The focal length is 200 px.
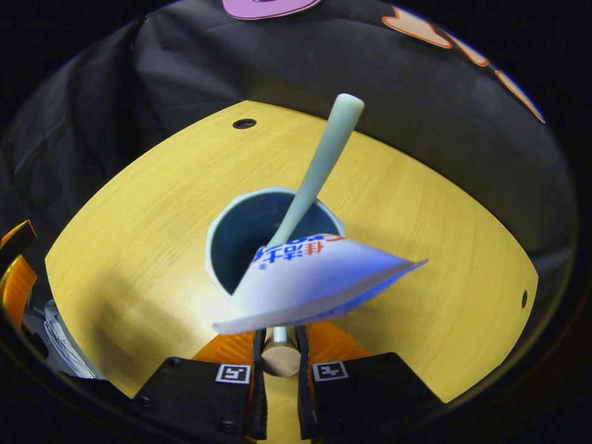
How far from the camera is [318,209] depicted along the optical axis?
11.8 cm

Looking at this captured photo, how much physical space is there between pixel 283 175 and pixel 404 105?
28.9 centimetres

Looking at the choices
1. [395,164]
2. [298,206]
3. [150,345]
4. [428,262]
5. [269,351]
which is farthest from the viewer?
[395,164]

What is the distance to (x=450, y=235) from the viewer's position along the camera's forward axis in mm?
281

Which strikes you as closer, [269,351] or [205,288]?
[269,351]

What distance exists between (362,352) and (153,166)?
0.501m

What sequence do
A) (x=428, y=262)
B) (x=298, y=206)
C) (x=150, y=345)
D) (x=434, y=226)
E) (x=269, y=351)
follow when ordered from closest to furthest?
1. (x=269, y=351)
2. (x=298, y=206)
3. (x=150, y=345)
4. (x=428, y=262)
5. (x=434, y=226)

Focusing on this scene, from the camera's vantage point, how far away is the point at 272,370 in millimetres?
68

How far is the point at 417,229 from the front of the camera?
0.937ft

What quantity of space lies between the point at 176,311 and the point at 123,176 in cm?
40.8

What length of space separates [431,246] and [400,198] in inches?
4.49

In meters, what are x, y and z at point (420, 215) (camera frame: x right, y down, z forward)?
(0.223, -0.015, 0.304)

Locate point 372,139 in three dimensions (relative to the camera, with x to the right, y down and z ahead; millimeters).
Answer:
(189, -229, 420)

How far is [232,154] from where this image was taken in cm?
37.0

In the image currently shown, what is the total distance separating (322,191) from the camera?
0.321 meters

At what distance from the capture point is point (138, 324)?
6.73 inches

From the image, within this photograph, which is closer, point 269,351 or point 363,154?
point 269,351

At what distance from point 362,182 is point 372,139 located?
180 millimetres

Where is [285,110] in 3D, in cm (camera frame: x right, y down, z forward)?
(-2.4, -36.9, 48.9)

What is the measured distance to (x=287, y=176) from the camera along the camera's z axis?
0.338 meters

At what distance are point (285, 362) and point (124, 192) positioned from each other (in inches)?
18.17

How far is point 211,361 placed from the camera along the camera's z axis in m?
0.059
